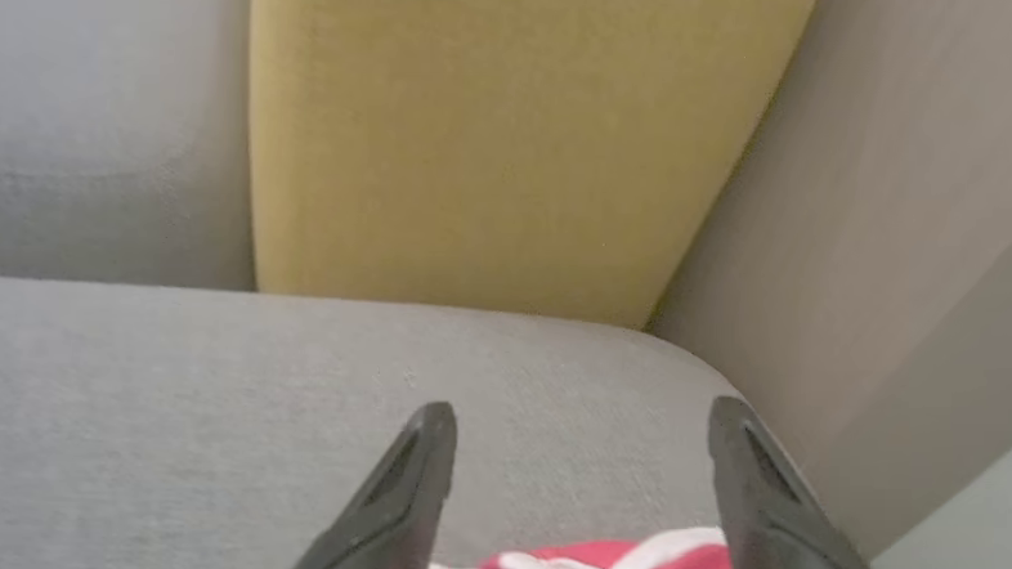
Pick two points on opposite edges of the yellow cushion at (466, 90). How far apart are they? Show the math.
Physical size ≈ 30.9 cm
Opposite edges: (251, 90), (771, 90)
Size in pixels = 771 - 251 = 520 px
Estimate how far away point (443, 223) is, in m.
0.39
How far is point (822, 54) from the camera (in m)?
0.41
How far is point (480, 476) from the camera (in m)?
0.27
